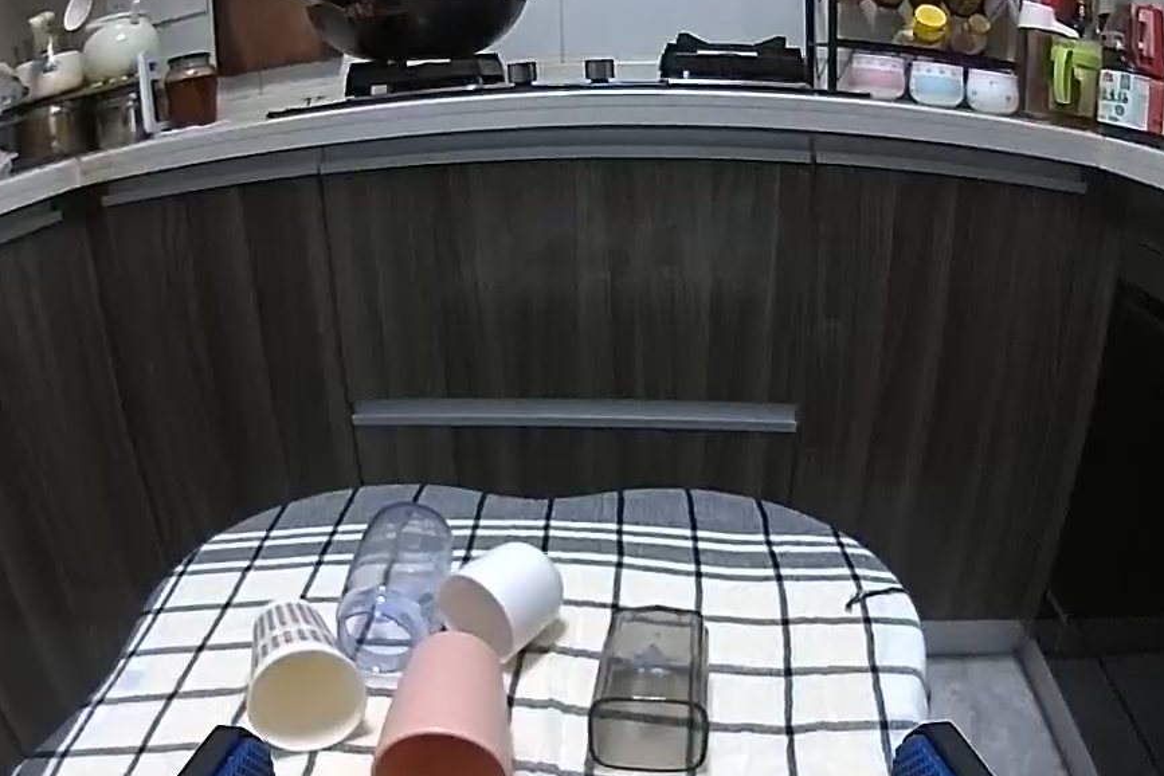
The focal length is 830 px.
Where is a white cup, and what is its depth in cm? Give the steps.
Position in the image: (505, 599)
Edge pixels: (470, 562), (537, 633)
Size in pixels = √((537 - 470)² + (633 - 562)²) = 98 px
Real size ≈ 6.4 cm
Depth = focal length × real size / size in pixels = 830 × 6.4 / 98 = 54.2 cm
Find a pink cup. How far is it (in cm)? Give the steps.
Position in the image: (438, 773)
Edge pixels: (380, 731), (508, 731)
Size in pixels = 508 - 380 = 128 px
Real size ≈ 6.6 cm
Depth = focal length × real size / size in pixels = 830 × 6.6 / 128 = 42.8 cm
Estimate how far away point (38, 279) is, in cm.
88.9
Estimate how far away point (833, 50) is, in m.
1.088
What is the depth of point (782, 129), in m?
0.857
